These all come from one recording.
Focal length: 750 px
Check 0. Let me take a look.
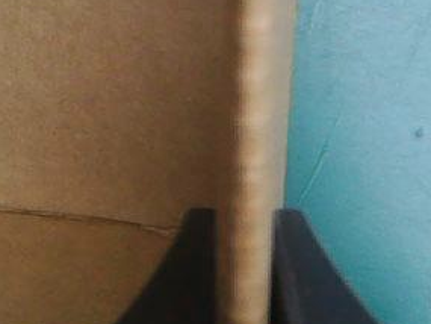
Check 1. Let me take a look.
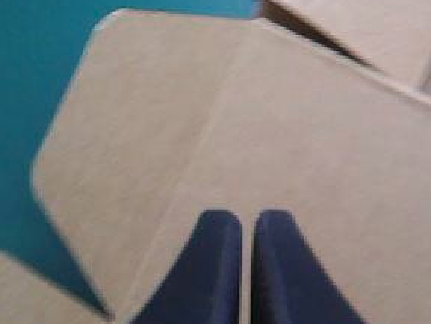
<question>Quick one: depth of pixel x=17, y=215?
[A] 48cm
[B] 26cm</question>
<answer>A</answer>
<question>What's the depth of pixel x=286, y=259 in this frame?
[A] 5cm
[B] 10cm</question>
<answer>B</answer>
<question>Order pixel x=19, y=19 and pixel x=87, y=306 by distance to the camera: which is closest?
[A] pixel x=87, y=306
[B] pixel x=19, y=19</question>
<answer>A</answer>
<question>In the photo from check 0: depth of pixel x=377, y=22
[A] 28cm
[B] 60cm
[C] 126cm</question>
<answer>A</answer>
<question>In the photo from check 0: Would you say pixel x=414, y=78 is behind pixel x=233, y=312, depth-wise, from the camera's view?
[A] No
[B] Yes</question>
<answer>B</answer>
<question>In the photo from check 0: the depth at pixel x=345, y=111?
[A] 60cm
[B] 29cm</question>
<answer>B</answer>
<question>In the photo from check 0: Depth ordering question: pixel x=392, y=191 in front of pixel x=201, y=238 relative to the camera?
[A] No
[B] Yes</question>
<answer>A</answer>
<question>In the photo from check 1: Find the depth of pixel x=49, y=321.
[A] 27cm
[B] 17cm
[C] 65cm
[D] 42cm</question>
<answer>D</answer>
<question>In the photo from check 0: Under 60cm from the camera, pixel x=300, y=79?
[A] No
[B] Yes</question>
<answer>B</answer>
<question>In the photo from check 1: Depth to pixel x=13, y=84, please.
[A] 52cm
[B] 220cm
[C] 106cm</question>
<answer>A</answer>
